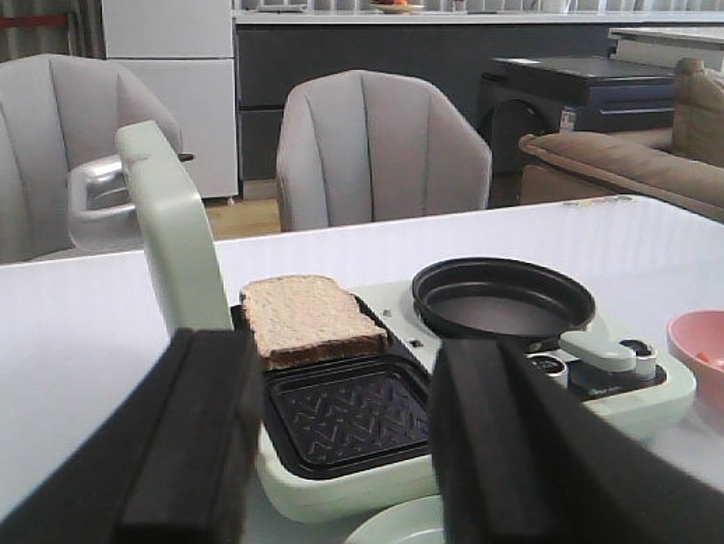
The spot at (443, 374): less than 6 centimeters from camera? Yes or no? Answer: no
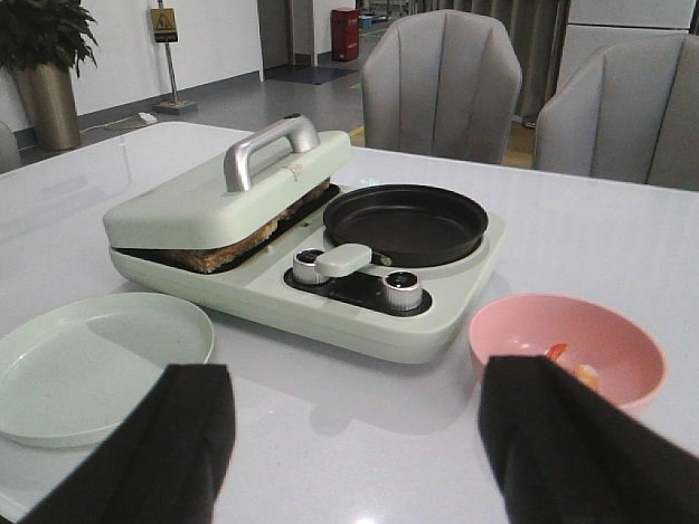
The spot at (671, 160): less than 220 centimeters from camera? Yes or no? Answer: yes
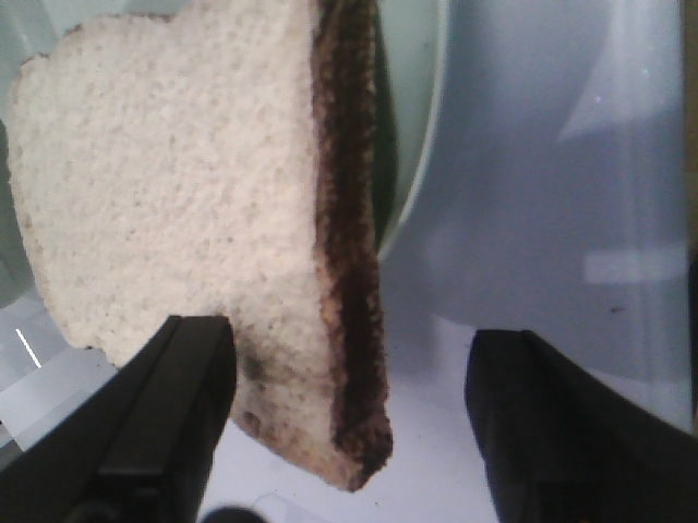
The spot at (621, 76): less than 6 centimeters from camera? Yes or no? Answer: no
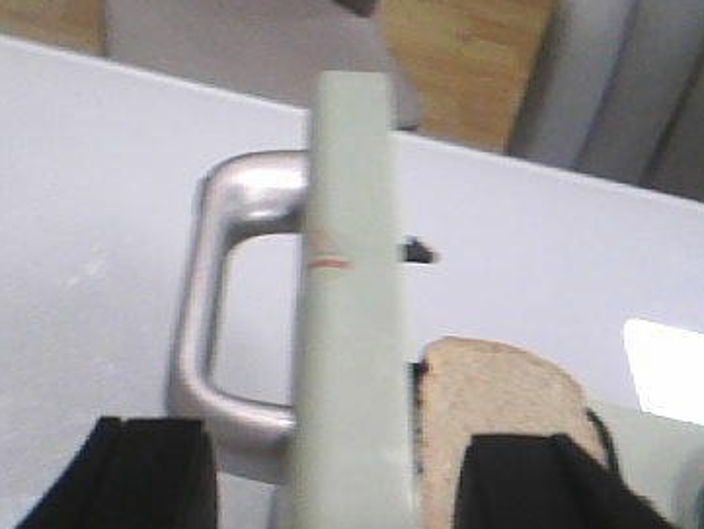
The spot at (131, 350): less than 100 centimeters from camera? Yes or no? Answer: yes
